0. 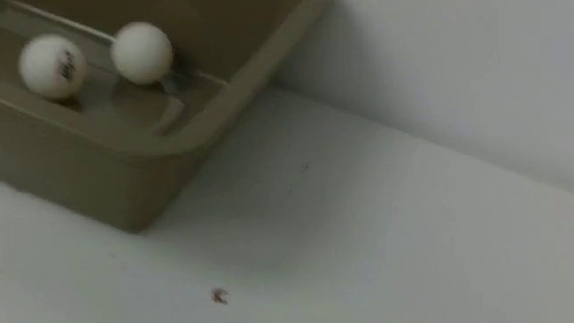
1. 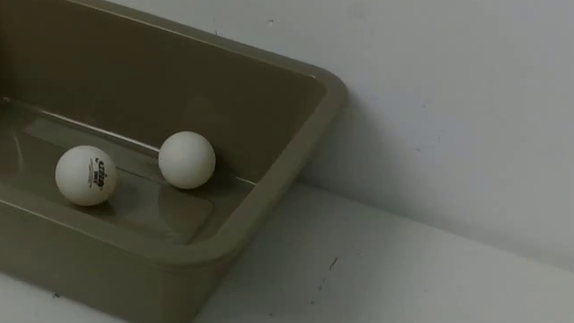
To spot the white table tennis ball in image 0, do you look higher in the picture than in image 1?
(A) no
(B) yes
(B)
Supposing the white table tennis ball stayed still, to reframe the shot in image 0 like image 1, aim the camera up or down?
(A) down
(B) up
(B)
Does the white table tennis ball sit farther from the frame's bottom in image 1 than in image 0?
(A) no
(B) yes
(A)
